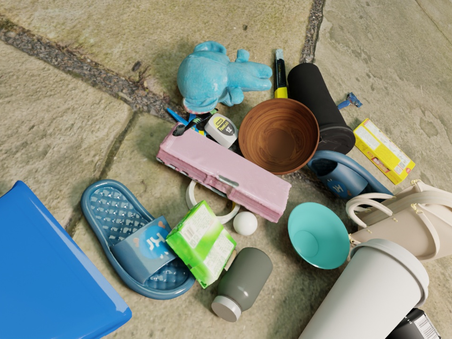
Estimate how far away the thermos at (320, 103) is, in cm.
89.6
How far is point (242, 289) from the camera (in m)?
0.619
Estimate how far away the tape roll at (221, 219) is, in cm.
73.2
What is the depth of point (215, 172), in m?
0.715
